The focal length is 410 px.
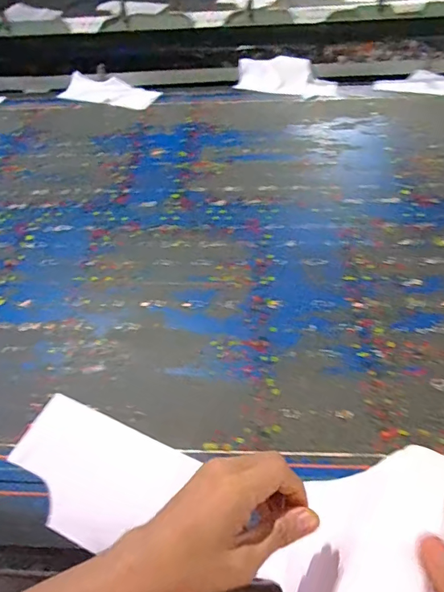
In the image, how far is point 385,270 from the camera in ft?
2.507

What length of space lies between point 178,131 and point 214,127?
0.101 meters

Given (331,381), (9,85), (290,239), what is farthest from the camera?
(9,85)

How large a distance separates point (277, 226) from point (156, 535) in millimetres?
671

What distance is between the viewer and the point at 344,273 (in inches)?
30.12

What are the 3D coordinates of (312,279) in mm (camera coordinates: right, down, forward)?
(168, -31, 762)

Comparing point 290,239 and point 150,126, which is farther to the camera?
point 150,126

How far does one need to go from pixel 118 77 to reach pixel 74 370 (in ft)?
3.836

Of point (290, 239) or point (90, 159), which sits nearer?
point (290, 239)

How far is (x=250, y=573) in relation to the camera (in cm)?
26.4

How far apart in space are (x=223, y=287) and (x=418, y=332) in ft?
1.116

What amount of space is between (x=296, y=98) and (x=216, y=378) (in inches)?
37.80

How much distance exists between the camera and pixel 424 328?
68.1cm

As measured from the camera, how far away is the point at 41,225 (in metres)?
0.903

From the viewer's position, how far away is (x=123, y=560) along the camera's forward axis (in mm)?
284

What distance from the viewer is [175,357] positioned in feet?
2.194

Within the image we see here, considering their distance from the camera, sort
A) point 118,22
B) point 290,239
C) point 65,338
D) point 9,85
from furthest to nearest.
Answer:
point 118,22 > point 9,85 > point 290,239 > point 65,338

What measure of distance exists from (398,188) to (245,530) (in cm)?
85.1

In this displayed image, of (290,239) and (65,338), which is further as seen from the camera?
(290,239)

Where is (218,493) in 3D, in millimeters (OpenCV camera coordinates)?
(-2, 132, 274)

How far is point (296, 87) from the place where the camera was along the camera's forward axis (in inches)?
49.90

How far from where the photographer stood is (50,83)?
1.503 m

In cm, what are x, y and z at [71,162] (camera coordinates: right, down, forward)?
(-39.1, -34.7, 106.6)
